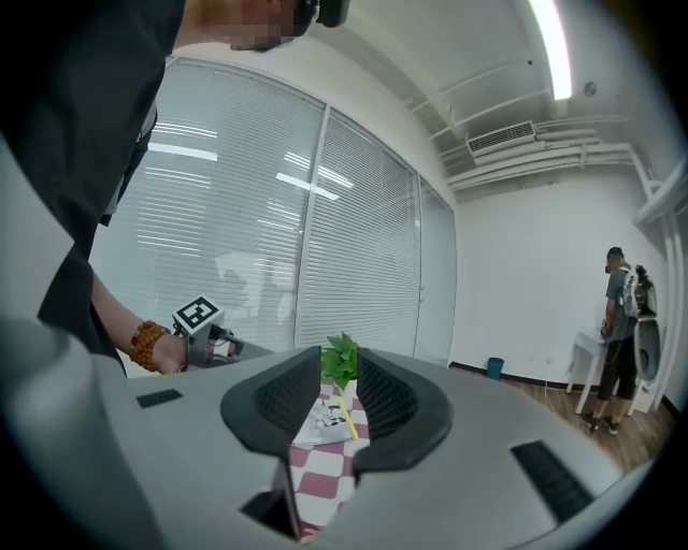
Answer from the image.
nearer the camera, the spot at (400,208) or the spot at (373,202) = spot at (373,202)
the spot at (355,234) distance from viewpoint (metres) = 0.95
the spot at (439,313) depth from viewpoint (metres) = 1.64
est. distance the spot at (400,208) to the spot at (299,125) (metres) = 0.95
depth at the spot at (442,331) (metres) = 1.71
extra camera distance the spot at (424,276) compared to the spot at (299,125) (metres) = 0.69
3D distance between the spot at (439,313) and the spot at (373,202) (metres) = 1.41
